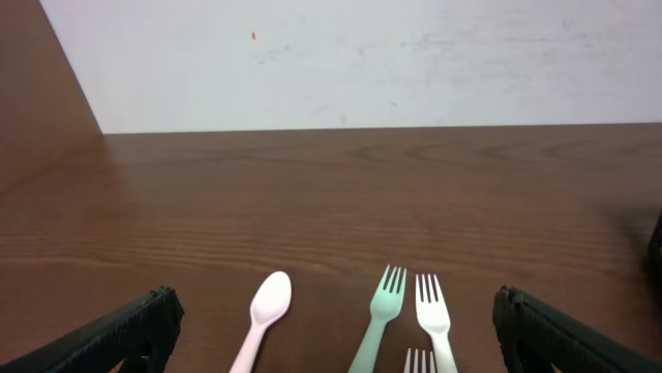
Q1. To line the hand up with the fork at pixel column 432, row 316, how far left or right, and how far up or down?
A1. right: 82 mm / down: 143 mm

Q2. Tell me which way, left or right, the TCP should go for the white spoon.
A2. left

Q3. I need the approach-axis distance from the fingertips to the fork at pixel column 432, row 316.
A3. 129 mm

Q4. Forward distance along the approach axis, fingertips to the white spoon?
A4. 145 mm

